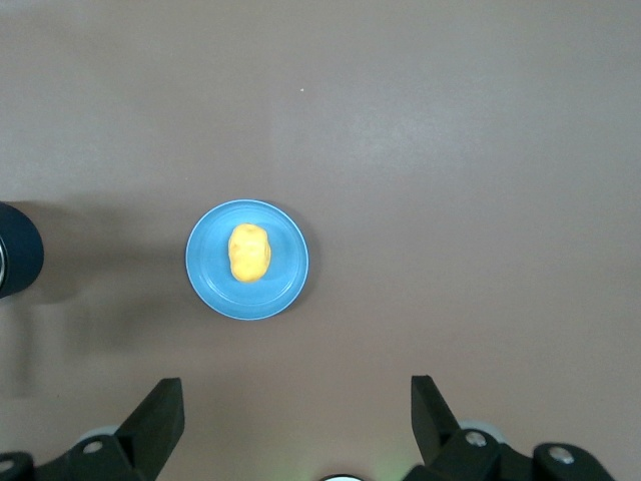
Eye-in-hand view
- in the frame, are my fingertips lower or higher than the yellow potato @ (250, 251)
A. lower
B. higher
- A. lower
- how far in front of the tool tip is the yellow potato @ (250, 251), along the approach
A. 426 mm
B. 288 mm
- A. 426 mm
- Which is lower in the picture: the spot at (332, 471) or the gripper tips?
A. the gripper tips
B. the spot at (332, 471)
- B. the spot at (332, 471)
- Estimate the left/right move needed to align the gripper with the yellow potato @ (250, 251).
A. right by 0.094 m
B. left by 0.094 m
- B. left by 0.094 m
